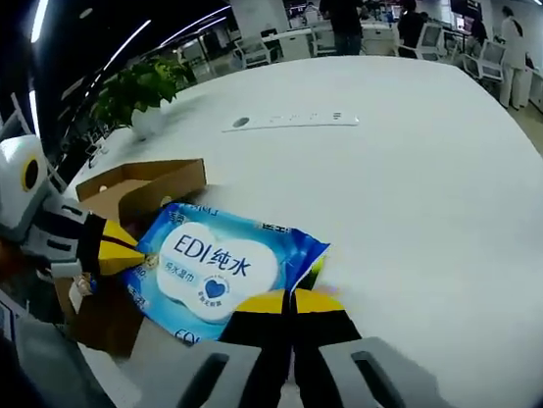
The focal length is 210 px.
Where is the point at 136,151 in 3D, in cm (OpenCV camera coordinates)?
(-48.4, -18.1, 60.4)

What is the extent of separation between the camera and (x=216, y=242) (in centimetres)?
16.2

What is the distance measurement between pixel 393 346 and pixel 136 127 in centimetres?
86.2

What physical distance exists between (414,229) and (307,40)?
2.99m

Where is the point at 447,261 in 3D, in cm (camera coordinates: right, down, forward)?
(16.6, 5.7, 13.8)

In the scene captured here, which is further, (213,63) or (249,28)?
(213,63)

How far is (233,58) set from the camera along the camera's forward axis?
4.06 metres

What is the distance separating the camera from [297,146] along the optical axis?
316 millimetres

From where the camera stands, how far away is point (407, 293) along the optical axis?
0.456 ft

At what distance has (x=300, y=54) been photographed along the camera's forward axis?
7.607 feet

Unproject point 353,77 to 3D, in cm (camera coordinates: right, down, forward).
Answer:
(22.2, -35.3, 46.5)

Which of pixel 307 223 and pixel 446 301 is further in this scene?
pixel 307 223

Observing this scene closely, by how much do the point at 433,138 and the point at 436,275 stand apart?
226mm

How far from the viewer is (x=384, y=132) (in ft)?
0.92

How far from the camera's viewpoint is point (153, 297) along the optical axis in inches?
5.52

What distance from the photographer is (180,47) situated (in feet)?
14.11

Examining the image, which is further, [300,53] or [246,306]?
[300,53]

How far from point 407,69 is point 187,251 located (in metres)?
0.76

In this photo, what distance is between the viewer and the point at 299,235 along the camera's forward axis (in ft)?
0.47

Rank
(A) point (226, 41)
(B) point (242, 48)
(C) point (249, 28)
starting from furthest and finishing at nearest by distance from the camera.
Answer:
(A) point (226, 41)
(C) point (249, 28)
(B) point (242, 48)

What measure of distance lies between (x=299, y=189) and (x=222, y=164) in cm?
16.1

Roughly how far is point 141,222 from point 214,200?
0.371 ft

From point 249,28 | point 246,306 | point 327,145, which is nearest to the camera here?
point 246,306
